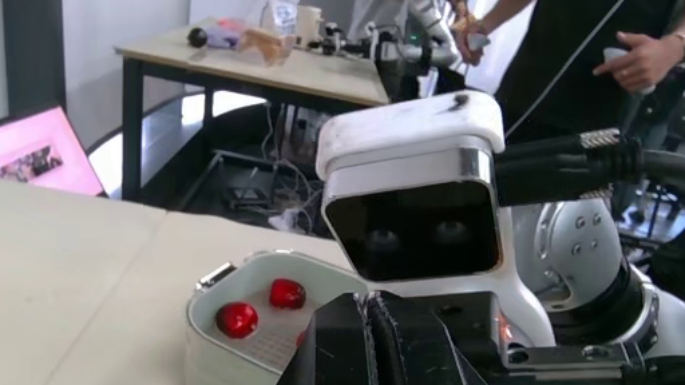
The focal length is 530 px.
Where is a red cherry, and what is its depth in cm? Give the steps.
Pixel: (236, 317)
Edges: (217, 320), (257, 320)
Apparent size = 257 - 217 = 40 px
Real size ≈ 3.0 cm
Distance from the camera = focal length · real size / apparent size = 530 · 3.0 / 40 = 39.8 cm
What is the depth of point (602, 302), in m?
0.255
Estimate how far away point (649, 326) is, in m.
0.266
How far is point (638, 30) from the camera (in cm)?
103.1
